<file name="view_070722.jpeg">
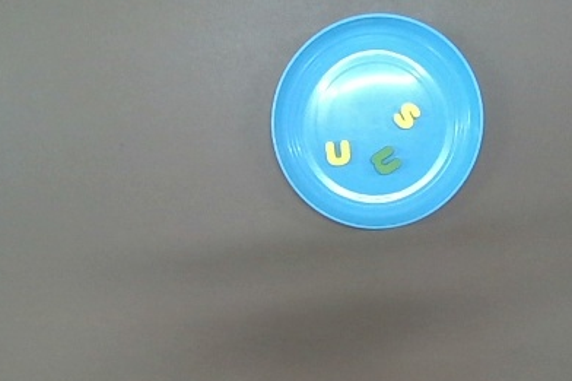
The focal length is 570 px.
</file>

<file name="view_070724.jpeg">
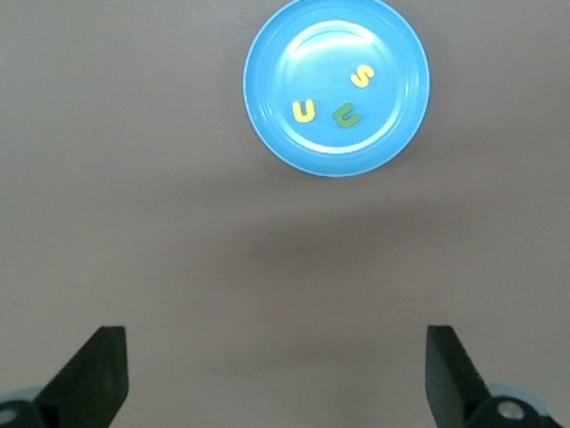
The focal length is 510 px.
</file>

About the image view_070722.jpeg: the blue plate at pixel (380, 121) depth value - 54.5 centimeters
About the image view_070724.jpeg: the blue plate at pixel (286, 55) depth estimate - 55.3 centimeters
